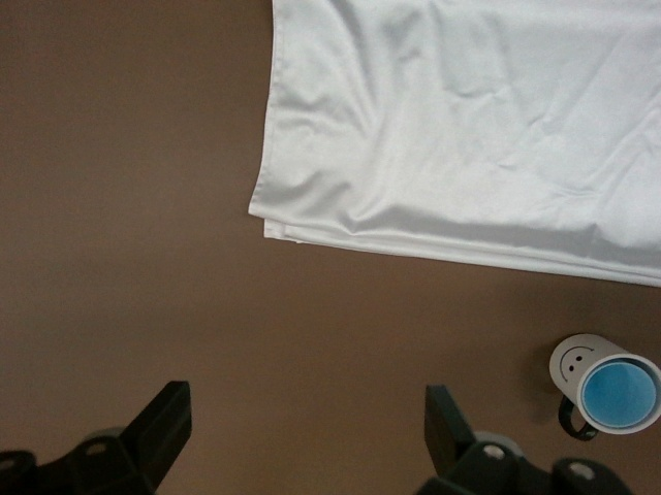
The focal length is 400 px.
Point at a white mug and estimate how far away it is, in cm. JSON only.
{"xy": [609, 382], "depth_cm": 46.5}
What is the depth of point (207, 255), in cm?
55.6
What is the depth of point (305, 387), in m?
0.566
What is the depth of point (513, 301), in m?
0.523
